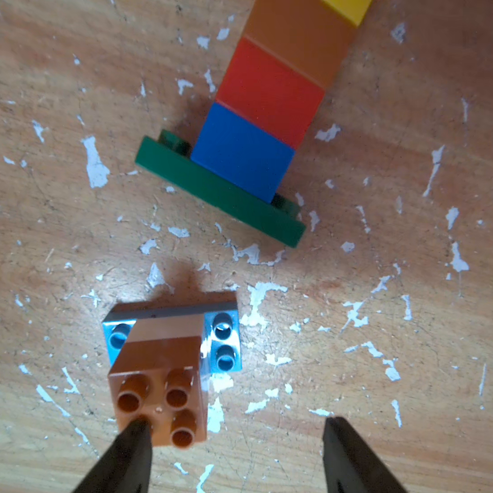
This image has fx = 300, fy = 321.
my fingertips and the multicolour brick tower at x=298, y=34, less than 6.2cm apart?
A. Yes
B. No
B
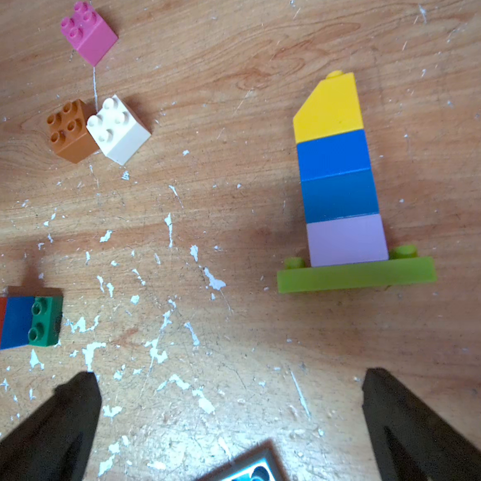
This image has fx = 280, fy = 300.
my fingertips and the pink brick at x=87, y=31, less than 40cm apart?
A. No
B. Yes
B
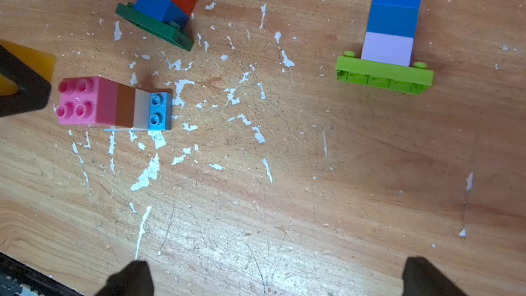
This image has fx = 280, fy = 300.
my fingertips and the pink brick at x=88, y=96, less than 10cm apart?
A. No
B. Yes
A
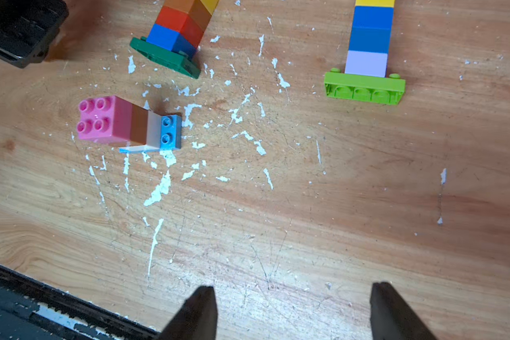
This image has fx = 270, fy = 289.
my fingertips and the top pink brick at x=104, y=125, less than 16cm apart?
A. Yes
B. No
B
